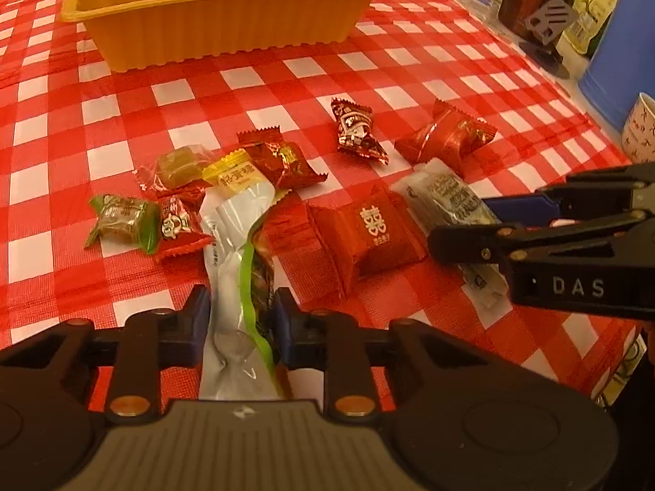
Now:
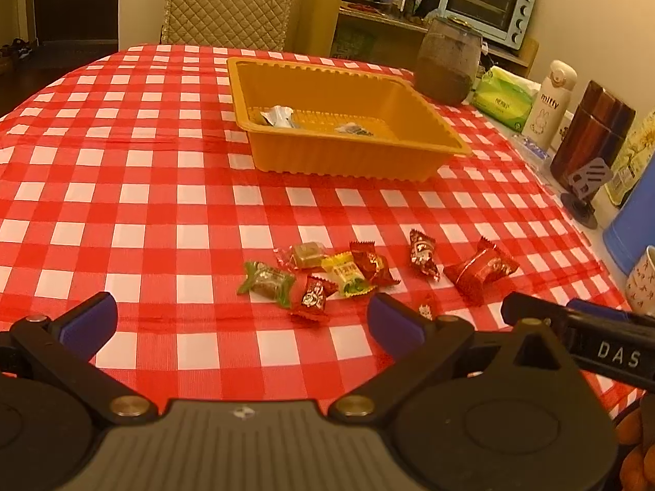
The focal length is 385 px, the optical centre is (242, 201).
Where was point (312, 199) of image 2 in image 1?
[188, 92]
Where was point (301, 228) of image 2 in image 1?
[172, 132]
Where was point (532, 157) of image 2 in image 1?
[475, 6]
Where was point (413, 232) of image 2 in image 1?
[336, 103]
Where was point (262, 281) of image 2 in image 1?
[108, 223]
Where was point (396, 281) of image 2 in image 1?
[322, 176]
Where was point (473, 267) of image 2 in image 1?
[438, 134]
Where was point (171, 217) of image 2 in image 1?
[5, 166]
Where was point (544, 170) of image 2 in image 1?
[493, 19]
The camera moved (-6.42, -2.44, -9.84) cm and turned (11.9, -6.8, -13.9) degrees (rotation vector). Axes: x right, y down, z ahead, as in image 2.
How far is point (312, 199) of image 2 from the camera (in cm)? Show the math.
Match in image 1: (188, 92)
Lens distortion: small
Corrected for the turn = (188, 92) rotated by (-11.9, 6.8, 13.9) degrees = (252, 171)
Parallax in x = 252 - 312 = -60 px
Pixels from centre = 252 - 242 = 10 px
Depth = (focal length * move right - pixels from centre * move ahead) / parallax = (385 * (-6.42) - 10 * (-9.84)) / (-60) = (-2471.7 - (-98.4)) / (-60) = -2373.3 / (-60) = 39.6 cm
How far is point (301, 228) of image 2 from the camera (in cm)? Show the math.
Match in image 1: (172, 132)
Lens distortion: small
Corrected for the turn = (172, 132) rotated by (-11.9, 6.8, 13.9) degrees = (227, 204)
Parallax in x = 227 - 301 = -74 px
Pixels from centre = 227 - 242 = -15 px
Depth = (focal length * move right - pixels from centre * move ahead) / parallax = (385 * (-6.42) - (-15) * (-9.84)) / (-74) = (-2471.7 - 147.6) / (-74) = -2619.3 / (-74) = 35.4 cm
